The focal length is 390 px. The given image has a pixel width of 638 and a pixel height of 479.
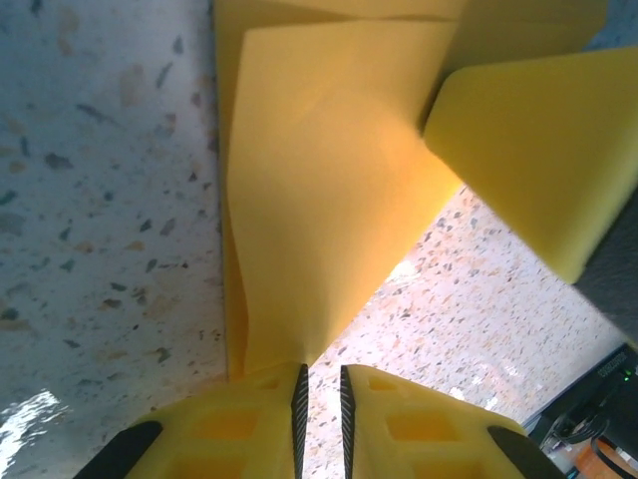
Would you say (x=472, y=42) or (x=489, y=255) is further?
(x=489, y=255)

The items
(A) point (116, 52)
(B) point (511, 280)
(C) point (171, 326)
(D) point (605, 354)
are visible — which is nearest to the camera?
(A) point (116, 52)

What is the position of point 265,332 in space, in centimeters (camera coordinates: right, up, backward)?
(-1.1, -2.0, -8.3)

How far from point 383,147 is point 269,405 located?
0.173 feet

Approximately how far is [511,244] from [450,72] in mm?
76

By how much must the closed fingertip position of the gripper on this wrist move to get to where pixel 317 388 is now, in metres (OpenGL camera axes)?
(-0.002, -0.007, -0.014)

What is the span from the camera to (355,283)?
9.3cm

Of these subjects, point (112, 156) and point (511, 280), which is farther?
point (511, 280)

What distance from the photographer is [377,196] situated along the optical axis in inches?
3.24

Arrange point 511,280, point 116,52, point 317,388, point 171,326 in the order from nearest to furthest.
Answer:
point 116,52, point 171,326, point 317,388, point 511,280

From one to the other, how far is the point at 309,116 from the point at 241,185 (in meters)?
0.016

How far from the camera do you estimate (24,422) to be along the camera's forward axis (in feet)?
0.207

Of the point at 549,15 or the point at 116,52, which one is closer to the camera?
the point at 116,52

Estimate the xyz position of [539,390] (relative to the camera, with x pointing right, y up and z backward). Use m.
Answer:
(0.151, -0.104, -0.263)

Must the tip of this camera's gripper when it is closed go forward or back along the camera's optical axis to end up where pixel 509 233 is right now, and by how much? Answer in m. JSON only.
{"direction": "forward", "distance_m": 0.032}

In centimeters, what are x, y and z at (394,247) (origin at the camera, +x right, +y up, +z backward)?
(1.8, -0.2, -9.5)

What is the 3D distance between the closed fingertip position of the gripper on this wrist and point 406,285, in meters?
0.034

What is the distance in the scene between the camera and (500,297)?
0.147 meters

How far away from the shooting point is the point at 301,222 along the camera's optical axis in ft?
0.244

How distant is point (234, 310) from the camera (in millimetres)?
76

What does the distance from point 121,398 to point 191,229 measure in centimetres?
3.6

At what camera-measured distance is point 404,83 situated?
0.071 m

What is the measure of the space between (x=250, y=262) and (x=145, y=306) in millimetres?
19

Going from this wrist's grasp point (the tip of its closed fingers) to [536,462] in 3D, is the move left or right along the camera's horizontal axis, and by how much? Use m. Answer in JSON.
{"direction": "right", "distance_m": 0.029}

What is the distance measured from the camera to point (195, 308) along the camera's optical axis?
2.80 inches

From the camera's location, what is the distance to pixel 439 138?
74 millimetres
